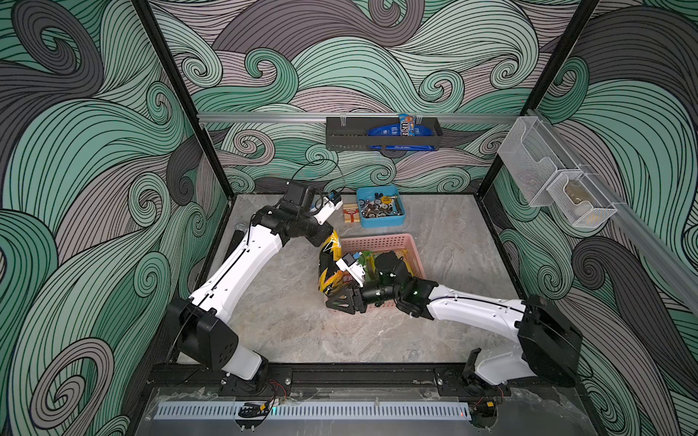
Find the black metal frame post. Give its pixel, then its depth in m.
(200, 134), 1.003 m
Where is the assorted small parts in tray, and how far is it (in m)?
(381, 206), 1.173 m
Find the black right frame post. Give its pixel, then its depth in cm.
(491, 169), 115.6 cm
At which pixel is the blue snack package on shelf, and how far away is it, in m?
(406, 126), 0.915 m
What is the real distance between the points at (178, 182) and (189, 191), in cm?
6.6
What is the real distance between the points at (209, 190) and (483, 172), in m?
1.19
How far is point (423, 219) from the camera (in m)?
1.14
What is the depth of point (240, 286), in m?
0.46
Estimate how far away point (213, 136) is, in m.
1.05
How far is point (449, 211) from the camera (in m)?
1.18
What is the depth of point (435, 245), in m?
1.06
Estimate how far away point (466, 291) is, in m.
0.93
